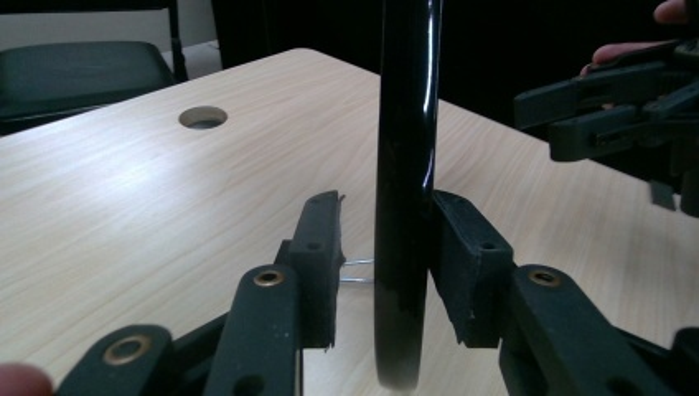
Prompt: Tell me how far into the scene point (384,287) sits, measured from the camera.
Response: Roughly 9.0 cm

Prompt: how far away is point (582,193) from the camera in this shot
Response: Roughly 35.9 cm

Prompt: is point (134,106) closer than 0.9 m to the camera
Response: Yes

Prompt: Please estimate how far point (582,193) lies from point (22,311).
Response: Roughly 45.8 cm

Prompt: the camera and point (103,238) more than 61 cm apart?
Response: No

